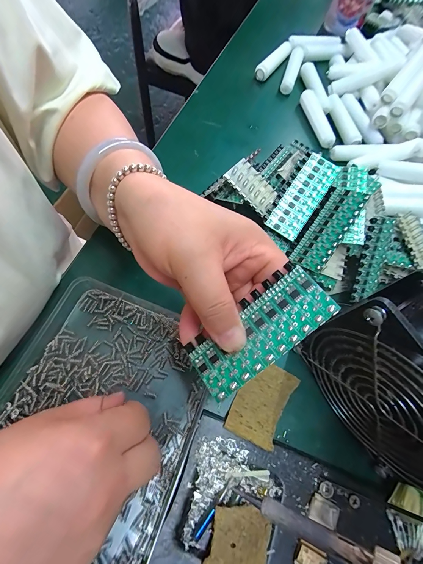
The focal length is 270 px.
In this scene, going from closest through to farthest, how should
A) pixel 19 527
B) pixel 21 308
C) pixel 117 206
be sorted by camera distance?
pixel 19 527, pixel 117 206, pixel 21 308

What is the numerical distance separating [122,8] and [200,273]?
2382 millimetres

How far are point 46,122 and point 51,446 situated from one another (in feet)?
0.739

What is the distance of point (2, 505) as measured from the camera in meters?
0.115

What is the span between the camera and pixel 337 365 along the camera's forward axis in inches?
7.35

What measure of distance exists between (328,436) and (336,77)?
1.351 feet

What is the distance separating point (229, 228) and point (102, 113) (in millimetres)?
180

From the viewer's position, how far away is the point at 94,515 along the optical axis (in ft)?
0.401

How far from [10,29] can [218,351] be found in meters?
0.228

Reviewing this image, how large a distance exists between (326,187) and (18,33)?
24.3 cm

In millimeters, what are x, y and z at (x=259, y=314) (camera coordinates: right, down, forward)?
(26, 17, 147)

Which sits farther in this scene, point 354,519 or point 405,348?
point 354,519

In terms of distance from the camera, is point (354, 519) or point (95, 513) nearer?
point (95, 513)

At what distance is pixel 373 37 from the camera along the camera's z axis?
1.143 ft

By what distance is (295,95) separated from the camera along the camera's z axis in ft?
1.213

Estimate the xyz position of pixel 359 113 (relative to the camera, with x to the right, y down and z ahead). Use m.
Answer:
(0.183, -0.209, 0.337)

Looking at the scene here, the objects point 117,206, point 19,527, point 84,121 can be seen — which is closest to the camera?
point 19,527

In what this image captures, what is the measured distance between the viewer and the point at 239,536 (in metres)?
0.168

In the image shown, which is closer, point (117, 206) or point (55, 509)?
point (55, 509)

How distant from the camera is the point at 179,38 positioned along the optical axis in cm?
82.9

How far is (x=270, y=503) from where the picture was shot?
119 mm

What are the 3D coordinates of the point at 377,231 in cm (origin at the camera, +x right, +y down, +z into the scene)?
(14.1, -4.3, 23.1)

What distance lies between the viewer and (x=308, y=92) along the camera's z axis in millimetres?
353
